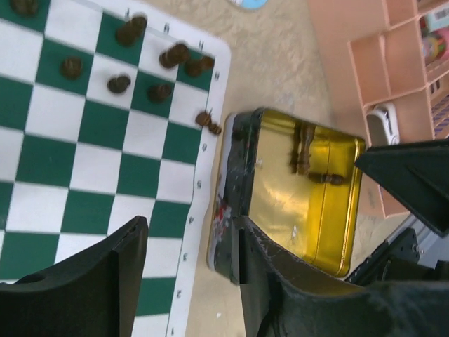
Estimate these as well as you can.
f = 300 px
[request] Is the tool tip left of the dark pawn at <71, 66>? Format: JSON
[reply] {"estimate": false}
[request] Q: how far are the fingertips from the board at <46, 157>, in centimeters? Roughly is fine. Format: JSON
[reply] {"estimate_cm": 15}
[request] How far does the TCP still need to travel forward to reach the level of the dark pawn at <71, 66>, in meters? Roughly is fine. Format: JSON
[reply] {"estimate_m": 0.12}
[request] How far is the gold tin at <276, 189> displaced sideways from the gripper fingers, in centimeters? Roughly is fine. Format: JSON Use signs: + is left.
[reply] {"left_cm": -9}
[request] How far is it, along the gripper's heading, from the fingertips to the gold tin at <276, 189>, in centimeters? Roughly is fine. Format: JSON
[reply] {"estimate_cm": 14}
